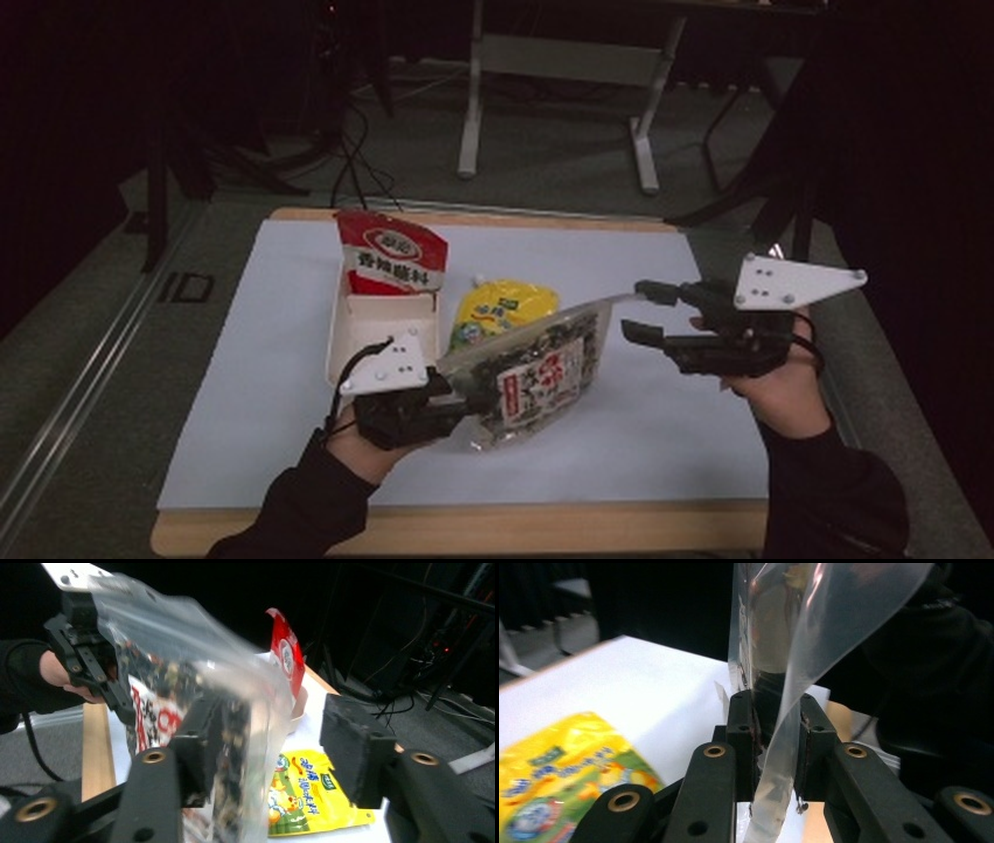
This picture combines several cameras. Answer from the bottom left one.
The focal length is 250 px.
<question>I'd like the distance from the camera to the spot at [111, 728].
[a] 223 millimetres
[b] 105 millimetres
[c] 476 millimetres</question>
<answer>c</answer>
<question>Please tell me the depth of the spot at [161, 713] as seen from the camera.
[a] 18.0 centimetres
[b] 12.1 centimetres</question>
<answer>a</answer>
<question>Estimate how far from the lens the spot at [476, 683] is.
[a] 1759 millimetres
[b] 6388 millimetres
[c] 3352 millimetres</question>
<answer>a</answer>
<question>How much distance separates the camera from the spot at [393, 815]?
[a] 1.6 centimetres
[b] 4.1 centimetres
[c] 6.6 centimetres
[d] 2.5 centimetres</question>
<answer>c</answer>
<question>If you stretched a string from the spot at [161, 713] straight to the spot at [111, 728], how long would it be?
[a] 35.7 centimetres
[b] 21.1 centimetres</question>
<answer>a</answer>
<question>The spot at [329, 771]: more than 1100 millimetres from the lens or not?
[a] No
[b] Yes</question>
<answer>a</answer>
